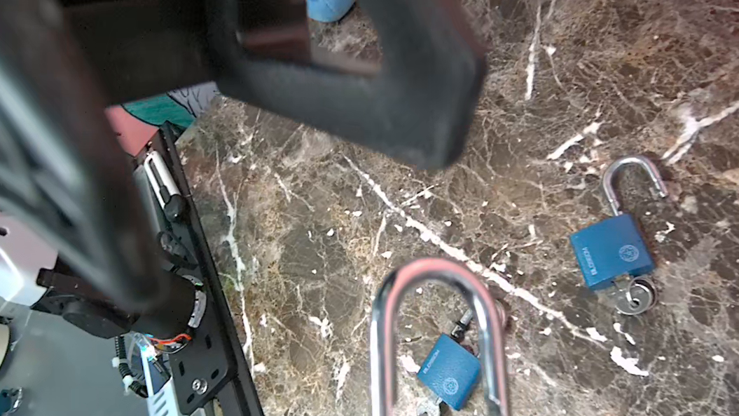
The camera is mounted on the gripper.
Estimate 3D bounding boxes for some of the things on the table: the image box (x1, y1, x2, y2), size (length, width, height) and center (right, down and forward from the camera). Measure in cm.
- blue padlock: [570, 155, 668, 291]; [7.8, 4.3, 1.5]; [15.2, 1.4, 28.7] cm

